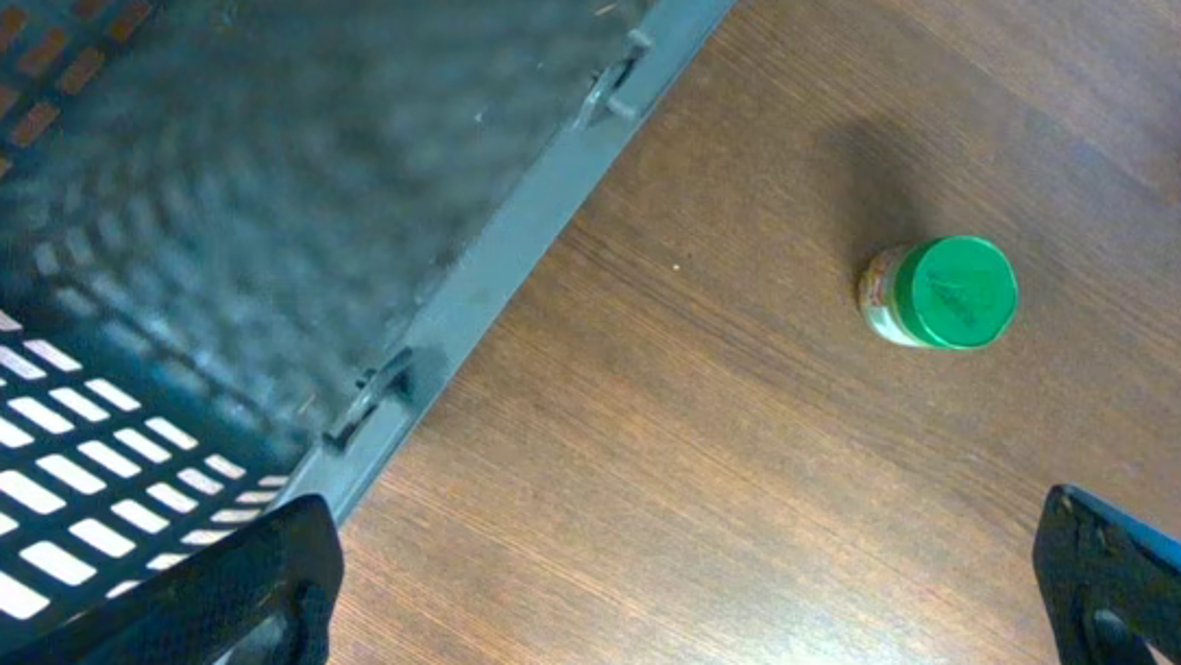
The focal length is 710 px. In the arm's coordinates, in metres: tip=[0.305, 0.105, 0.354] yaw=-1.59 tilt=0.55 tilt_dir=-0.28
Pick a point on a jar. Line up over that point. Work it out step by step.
Jar: pixel (940, 291)
Going straight down, the gripper lands at: (601, 371)
Gap right in the picture ≈ 0.189 m
Gap up in the picture ≈ 0.051 m
Picture right, in the arm's axes = (cos(yaw), sin(yaw)) = (cos(-1.59), sin(-1.59)) = (-0.019, -1.000)
Picture up, in the arm's axes = (-sin(yaw), cos(yaw)) = (1.000, -0.019)
Move = gap right × picture right + gap up × picture up = 0.189 × (-0.019, -1.000) + 0.051 × (1.000, -0.019) = (0.047, -0.190) m
Target = tip + move = (0.305, 0.105) + (0.047, -0.190) = (0.352, -0.085) m
Distance to move = √(0.047² + (-0.190)²) = 0.196 m
Lined up before the move (within 0.02 m)? 0.196 ≥ 0.02, so no
